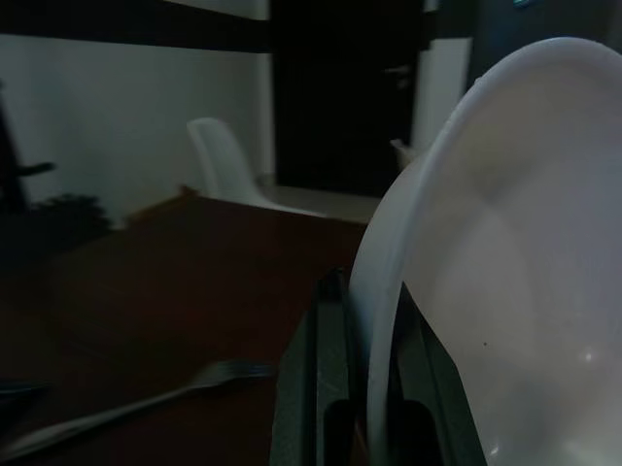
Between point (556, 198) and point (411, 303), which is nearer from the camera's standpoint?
point (411, 303)

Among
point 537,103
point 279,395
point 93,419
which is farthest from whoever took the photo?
point 93,419

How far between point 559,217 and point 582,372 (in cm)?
5.9

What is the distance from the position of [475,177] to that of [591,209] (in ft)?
0.155

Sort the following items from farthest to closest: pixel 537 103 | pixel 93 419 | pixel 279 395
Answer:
pixel 93 419 > pixel 537 103 > pixel 279 395

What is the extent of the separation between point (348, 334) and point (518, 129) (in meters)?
0.080

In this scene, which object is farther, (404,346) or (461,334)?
(461,334)

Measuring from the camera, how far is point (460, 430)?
2.48 inches

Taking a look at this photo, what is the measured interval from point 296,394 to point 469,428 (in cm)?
2.8

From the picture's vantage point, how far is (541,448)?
137mm

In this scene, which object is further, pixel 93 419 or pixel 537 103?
pixel 93 419

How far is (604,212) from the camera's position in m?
0.134

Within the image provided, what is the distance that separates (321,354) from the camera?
0.072 meters

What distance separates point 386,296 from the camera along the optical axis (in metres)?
0.070

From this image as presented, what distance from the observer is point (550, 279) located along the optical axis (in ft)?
0.463

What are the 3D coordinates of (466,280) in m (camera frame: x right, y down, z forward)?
(0.051, 0.015, 0.130)

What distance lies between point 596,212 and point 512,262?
0.033 m

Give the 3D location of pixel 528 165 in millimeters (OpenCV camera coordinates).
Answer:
(69, -22, 125)

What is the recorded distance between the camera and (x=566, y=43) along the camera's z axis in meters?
0.082

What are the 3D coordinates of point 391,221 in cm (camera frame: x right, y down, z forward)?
(1.6, -0.2, 7.7)

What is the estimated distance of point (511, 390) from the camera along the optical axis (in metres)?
0.139

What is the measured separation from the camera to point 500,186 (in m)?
0.127
